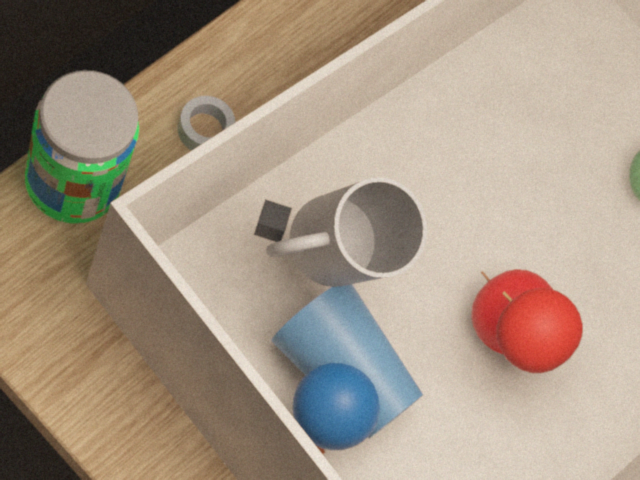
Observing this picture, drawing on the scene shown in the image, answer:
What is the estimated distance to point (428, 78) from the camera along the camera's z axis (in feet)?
4.57

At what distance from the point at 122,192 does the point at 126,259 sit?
0.528ft

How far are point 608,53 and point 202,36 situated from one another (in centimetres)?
39.1

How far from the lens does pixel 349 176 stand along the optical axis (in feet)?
4.38

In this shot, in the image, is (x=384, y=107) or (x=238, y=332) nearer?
(x=238, y=332)

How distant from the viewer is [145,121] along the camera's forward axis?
4.293ft

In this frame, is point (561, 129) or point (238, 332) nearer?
point (238, 332)

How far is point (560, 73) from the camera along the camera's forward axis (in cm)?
143.0

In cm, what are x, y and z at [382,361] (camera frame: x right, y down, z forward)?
(4.9, 9.5, 119.9)

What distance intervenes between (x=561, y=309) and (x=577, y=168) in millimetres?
245

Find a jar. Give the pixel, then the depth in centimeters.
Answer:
[81,146], 114.3 centimeters

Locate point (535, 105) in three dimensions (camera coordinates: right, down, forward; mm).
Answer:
(199, -124, 1410)

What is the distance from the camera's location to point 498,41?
4.678ft

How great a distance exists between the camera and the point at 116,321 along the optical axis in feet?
4.04

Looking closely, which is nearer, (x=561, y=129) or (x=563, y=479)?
(x=563, y=479)

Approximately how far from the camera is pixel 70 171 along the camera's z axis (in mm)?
1160

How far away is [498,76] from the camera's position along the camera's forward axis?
1.41 meters

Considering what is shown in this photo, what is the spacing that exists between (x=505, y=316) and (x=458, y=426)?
4.86 inches
